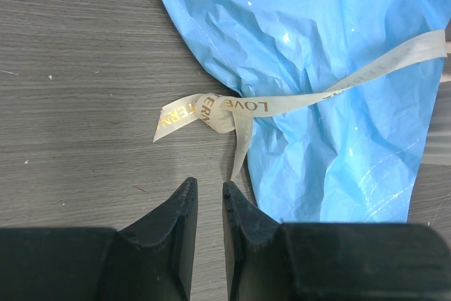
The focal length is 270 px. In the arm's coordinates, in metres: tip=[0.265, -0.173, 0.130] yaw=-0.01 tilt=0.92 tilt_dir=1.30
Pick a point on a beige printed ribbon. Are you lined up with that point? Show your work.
Beige printed ribbon: at (227, 112)
Spot straight below the gripper: (170, 171)
Offset right in the image ≈ 0.050 m
Offset up in the image ≈ 0.057 m
Image right, in the arm's axes = (cos(yaw), sin(yaw)) = (cos(-0.01), sin(-0.01)) = (1.000, -0.010)
Image up, in the arm's axes = (-sin(yaw), cos(yaw)) = (0.010, 1.000)
Move = offset right × image right + offset up × image up = 0.050 × (1.000, -0.010) + 0.057 × (0.010, 1.000) = (0.051, 0.057) m
Goal = tip + move = (0.265, -0.173) + (0.051, 0.057) = (0.316, -0.116) m
Distance to move = √(0.051² + 0.057²) = 0.076 m
Lined up (within 0.02 m)? 0.076 ≥ 0.02, so no
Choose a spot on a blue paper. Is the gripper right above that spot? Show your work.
Blue paper: at (335, 152)
Spot straight below the gripper: (170, 171)
Offset right in the image ≈ 0.136 m
Offset up in the image ≈ 0.019 m
Image right, in the arm's axes = (cos(yaw), sin(yaw)) = (cos(-0.01), sin(-0.01)) = (1.000, -0.010)
Image up, in the arm's axes = (-sin(yaw), cos(yaw)) = (0.010, 1.000)
Move = offset right × image right + offset up × image up = 0.136 × (1.000, -0.010) + 0.019 × (0.010, 1.000) = (0.136, 0.018) m
Goal = tip + move = (0.265, -0.173) + (0.136, 0.018) = (0.401, -0.155) m
Distance to move = √(0.136² + 0.018²) = 0.137 m
Lined up (within 0.02 m)? 0.137 ≥ 0.02, so no
